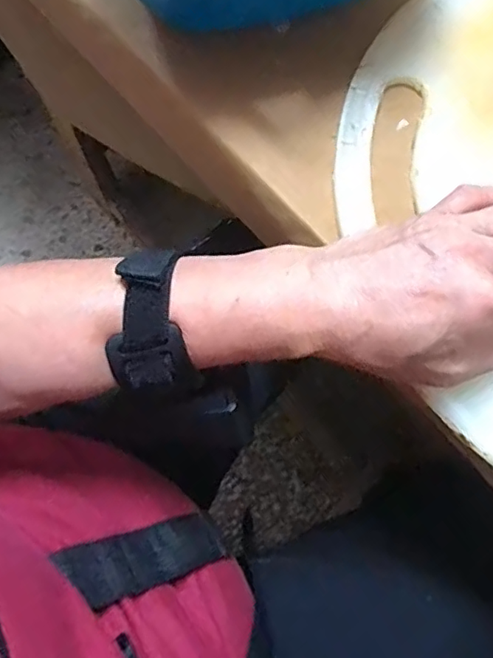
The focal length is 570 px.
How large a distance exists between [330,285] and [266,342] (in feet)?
0.127

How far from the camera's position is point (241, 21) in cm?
31.1

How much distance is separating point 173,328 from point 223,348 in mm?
25

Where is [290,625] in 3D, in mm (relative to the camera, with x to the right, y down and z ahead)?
(31, 208, 464)

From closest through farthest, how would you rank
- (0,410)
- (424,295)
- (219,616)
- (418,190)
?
(424,295)
(0,410)
(418,190)
(219,616)

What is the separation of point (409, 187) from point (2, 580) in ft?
0.859

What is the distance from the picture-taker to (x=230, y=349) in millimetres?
265

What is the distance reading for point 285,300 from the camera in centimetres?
25.8

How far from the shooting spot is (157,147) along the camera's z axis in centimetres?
66.4

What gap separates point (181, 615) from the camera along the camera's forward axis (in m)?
0.325

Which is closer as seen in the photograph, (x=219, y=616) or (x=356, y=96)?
(x=356, y=96)

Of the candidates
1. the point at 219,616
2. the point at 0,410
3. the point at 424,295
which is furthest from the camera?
the point at 219,616

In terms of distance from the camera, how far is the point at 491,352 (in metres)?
0.261

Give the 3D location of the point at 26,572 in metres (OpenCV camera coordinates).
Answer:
(-0.082, 0.087, 0.229)

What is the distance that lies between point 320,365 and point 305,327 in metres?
0.257

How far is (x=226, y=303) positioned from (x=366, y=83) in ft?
0.537

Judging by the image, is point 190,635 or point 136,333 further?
point 190,635

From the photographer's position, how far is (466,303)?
236 mm

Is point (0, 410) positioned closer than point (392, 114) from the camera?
Yes

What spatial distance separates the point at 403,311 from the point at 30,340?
6.44 inches

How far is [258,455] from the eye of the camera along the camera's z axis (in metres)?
0.503

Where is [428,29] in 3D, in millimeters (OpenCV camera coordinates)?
(111, -182, 323)

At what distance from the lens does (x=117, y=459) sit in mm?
412
